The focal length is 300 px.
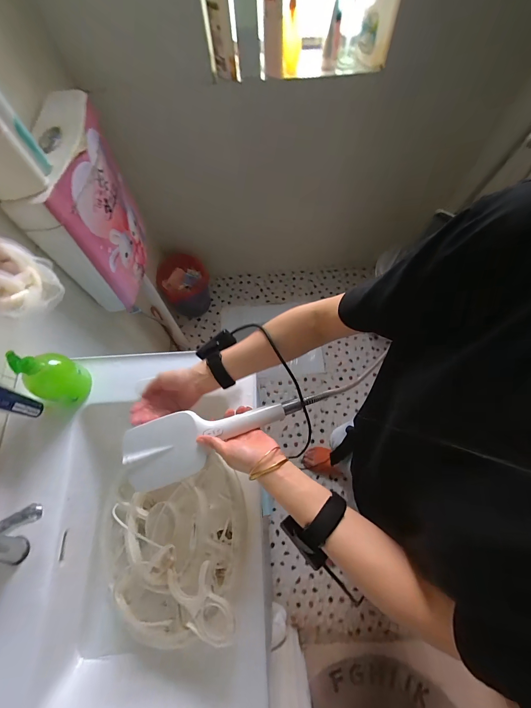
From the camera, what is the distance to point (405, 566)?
1.013ft

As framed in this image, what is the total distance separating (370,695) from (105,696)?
3.408 ft

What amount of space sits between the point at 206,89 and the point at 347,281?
101.9cm

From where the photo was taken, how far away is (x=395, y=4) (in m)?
0.803

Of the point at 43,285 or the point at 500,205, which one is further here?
the point at 43,285

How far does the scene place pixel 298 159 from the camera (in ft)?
3.419

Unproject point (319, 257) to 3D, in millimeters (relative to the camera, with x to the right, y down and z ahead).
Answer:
(293, -511, 1629)

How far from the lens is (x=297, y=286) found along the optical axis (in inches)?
64.60

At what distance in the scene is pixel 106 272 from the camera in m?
0.801

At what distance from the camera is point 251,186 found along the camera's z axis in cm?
116.1

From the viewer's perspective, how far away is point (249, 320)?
1656 millimetres

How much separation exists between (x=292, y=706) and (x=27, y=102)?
176.1 cm

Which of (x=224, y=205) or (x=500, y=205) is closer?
(x=500, y=205)

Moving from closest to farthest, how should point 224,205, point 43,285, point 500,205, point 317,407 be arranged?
point 500,205 < point 43,285 < point 224,205 < point 317,407

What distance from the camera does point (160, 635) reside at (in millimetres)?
485

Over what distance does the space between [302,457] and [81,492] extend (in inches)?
35.69

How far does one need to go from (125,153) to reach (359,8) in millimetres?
788

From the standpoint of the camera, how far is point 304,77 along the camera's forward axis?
0.889 meters

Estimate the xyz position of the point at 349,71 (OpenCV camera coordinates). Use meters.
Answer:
(0.237, -0.789, 0.874)

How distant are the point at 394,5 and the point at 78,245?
3.279ft

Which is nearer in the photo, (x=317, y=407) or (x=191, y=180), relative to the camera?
(x=191, y=180)

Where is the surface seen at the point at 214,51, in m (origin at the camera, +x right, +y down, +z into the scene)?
(-0.137, -0.817, 0.854)

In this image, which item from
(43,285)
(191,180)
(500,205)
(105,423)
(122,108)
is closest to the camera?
(500,205)
